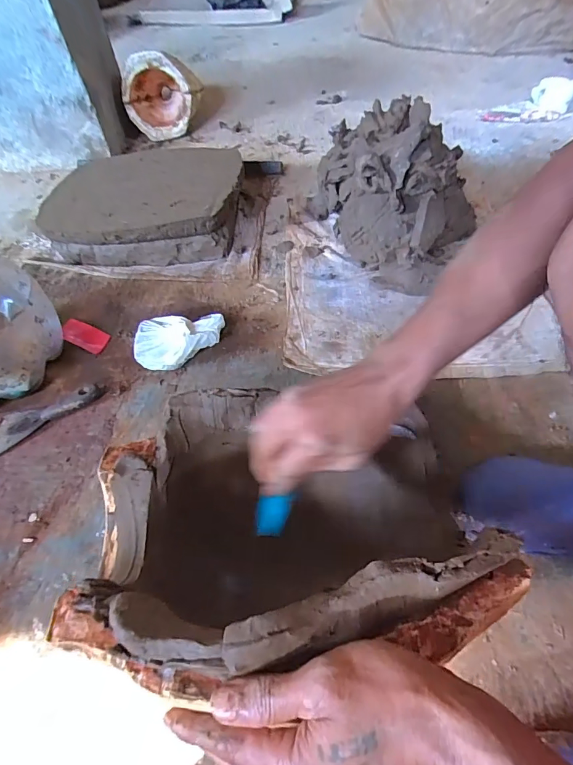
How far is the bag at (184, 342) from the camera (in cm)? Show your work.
Opposite edges: (133, 345), (219, 341)
Physical size ≈ 14.0 cm
Size in the image = √((219 − 133)² + (345 − 341)²) = 86 px
Focal length ≈ 410 px
Distance = focal length × physical size / size in the image = 410 × 14.0 / 86 = 66.7 cm
